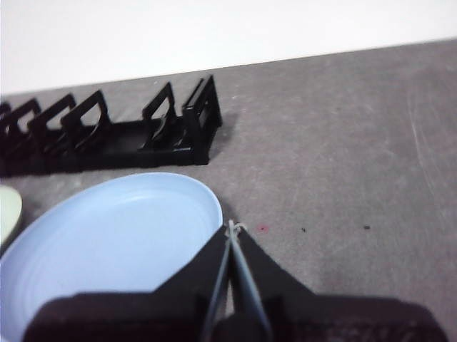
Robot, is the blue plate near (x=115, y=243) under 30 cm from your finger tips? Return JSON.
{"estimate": true}
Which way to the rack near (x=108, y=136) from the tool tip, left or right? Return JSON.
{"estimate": "left"}
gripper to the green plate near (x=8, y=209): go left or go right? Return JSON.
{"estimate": "left"}
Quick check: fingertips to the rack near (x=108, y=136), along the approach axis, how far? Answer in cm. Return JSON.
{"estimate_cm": 38.2}
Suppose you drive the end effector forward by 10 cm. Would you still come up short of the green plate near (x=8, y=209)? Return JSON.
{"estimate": true}
